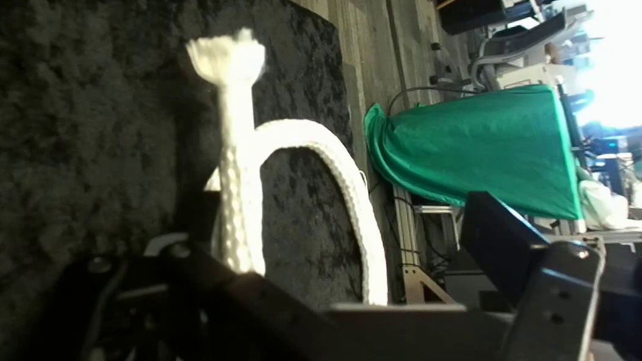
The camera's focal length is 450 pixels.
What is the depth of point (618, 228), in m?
1.90
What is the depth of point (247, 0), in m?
0.21
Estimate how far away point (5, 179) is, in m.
0.12
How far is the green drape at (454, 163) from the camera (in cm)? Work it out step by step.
Physical span: about 75.2 cm
Endpoints: (379, 173), (570, 150)
Span in the image = sqrt((570 - 379)^2 + (173 - 150)^2) = 192 px
Distance from the camera = focal length * physical span / span in the image = 450 * 75.2 / 192 = 176.2 cm
